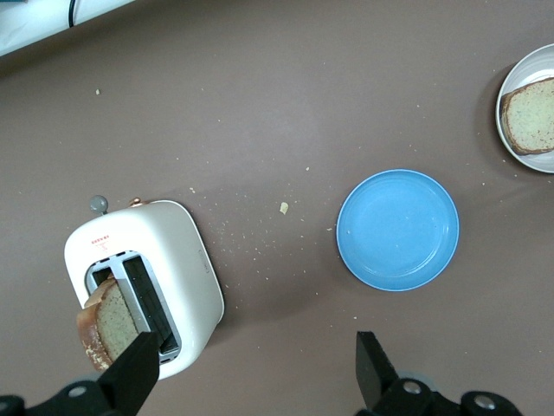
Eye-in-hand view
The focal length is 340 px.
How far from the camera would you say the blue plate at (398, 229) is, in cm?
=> 55.6 centimetres
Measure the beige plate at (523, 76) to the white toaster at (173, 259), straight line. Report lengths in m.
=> 0.596 metres
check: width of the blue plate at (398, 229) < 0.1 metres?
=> no
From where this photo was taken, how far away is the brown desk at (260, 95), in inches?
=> 21.4 inches
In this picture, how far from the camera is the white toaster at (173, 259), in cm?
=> 42.3 centimetres
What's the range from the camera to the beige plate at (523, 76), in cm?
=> 52.6 centimetres
